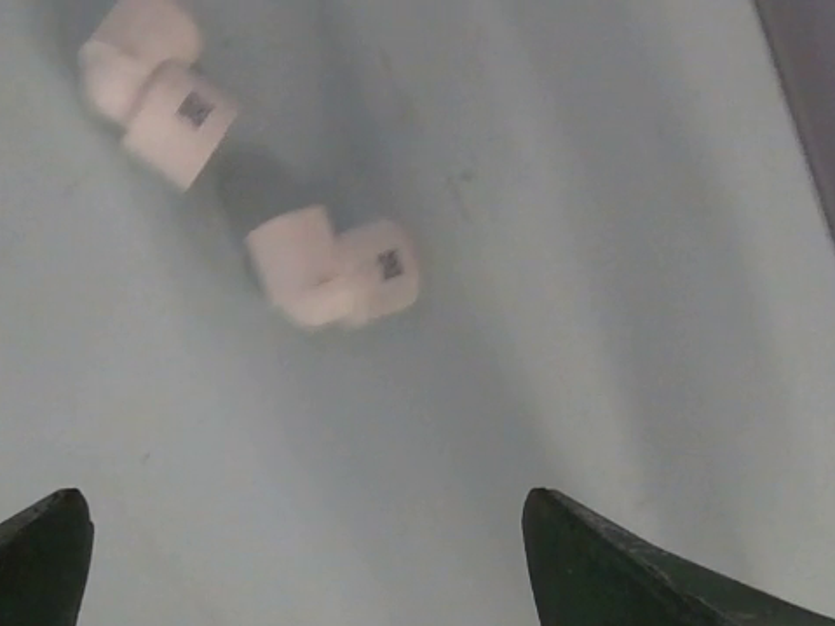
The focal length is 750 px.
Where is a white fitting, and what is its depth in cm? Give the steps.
Position in the image: (182, 117)
Opposite edges: (148, 164), (205, 82)
Apparent span = √((205 - 148)² + (164 - 82)²) = 100 px
Real span ≈ 3.5 cm
Distance from the camera = focal length · real span / apparent span = 750 · 3.5 / 100 = 26.2 cm
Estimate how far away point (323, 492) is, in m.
0.32
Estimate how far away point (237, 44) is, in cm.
30.4
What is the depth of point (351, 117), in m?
0.32
